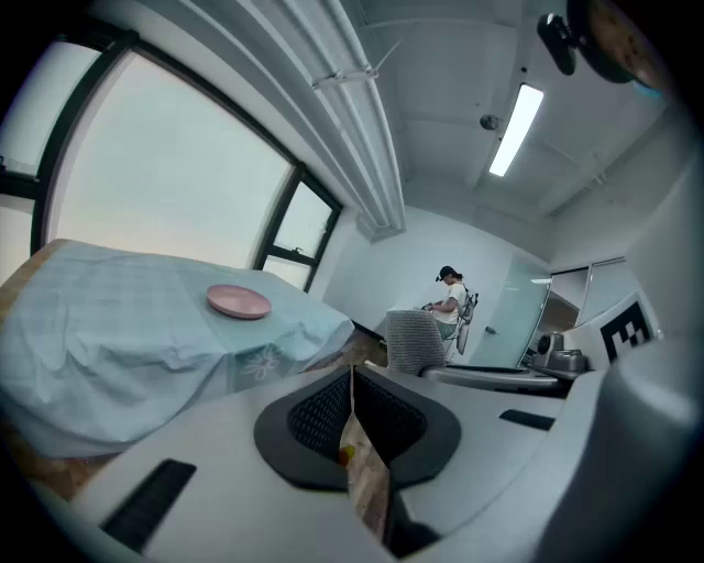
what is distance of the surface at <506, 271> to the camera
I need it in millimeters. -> approx. 2164mm
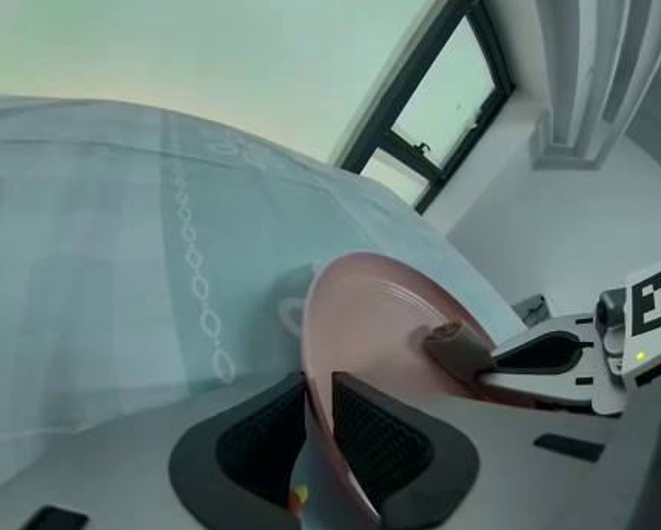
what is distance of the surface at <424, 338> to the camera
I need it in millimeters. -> approx. 201mm
